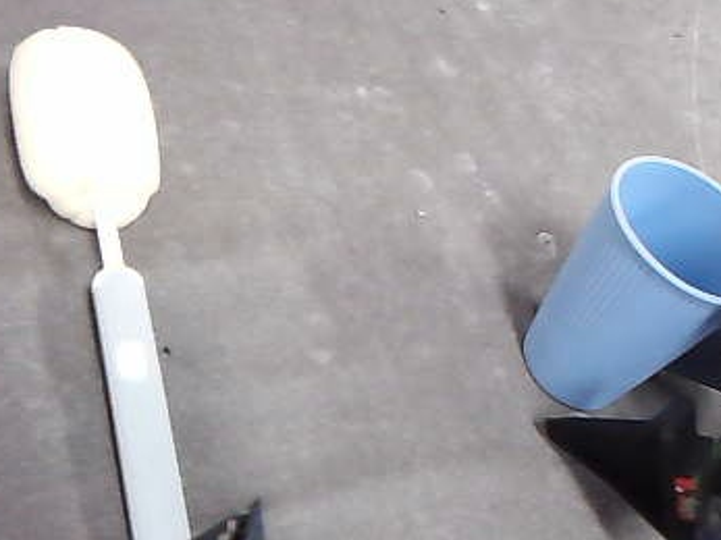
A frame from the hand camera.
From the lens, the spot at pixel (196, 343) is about 400 millimetres away.
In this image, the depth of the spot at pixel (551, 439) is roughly 435 millimetres.
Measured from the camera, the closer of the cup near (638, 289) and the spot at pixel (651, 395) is the cup near (638, 289).
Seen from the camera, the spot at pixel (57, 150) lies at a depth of 394 millimetres.
